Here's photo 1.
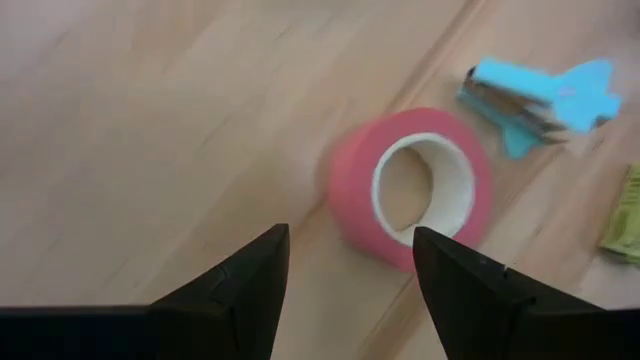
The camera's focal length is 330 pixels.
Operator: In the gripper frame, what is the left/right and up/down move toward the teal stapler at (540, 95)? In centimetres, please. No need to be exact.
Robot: right 8 cm, then up 4 cm
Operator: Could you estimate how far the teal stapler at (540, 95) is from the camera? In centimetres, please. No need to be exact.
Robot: 14 cm
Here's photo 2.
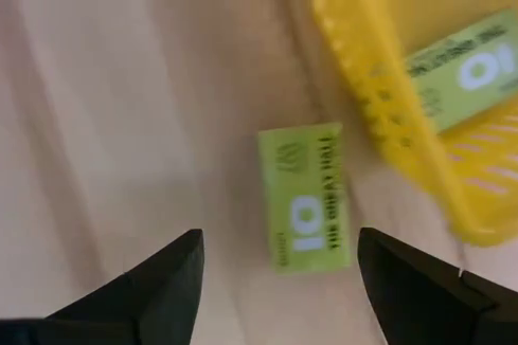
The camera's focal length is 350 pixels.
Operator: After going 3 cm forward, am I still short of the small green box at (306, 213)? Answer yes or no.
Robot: no
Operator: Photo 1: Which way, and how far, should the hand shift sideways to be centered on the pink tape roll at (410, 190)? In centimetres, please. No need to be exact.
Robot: right 4 cm
